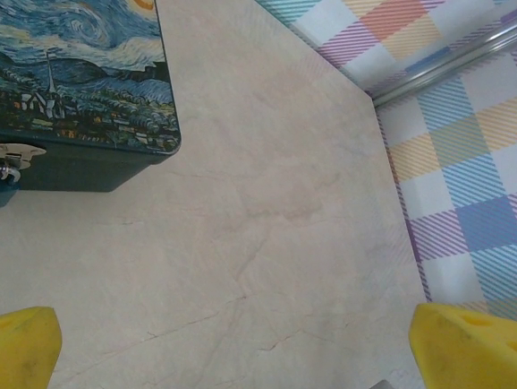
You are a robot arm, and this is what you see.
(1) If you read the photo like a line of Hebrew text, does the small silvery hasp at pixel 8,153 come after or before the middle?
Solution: After
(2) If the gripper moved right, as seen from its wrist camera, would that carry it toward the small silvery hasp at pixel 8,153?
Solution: No
